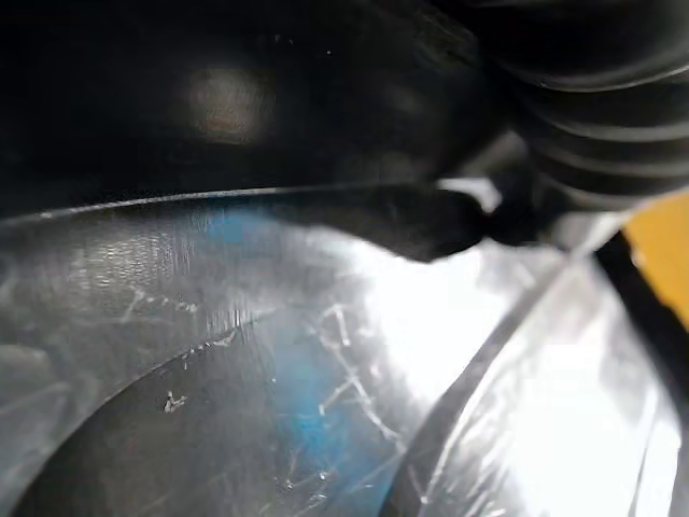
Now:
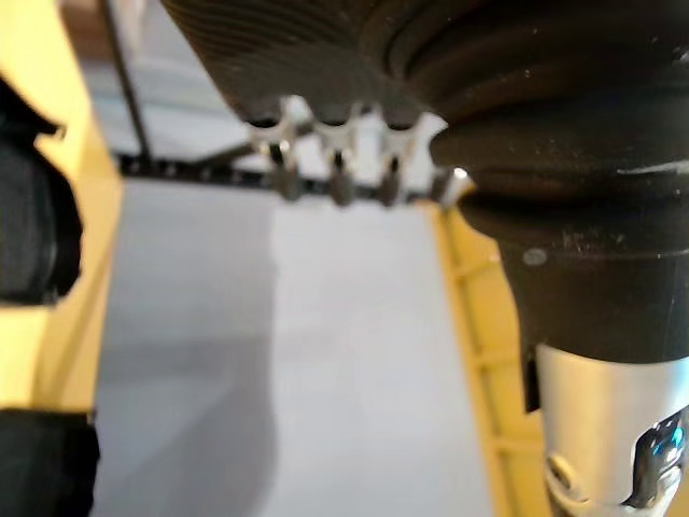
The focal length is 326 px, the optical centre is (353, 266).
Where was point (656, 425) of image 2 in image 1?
moved
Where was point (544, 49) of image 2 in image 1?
on the gripper
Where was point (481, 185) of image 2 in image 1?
on the gripper
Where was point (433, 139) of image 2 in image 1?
on the gripper
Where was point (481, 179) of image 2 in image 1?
on the gripper
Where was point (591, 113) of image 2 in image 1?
on the gripper
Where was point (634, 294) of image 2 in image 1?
on the gripper
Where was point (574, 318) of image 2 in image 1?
on the gripper
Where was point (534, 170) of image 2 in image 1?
on the gripper
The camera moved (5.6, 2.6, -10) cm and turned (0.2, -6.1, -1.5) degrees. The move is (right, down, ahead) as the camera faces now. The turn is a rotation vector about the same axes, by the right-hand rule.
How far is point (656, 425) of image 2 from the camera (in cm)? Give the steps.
Match in image 1: it moved, so can't triangulate
Depth ~ 5.7 cm
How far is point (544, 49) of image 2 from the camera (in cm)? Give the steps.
Match in image 1: it moves with the camera, so can't triangulate
Depth ~ 4.3 cm
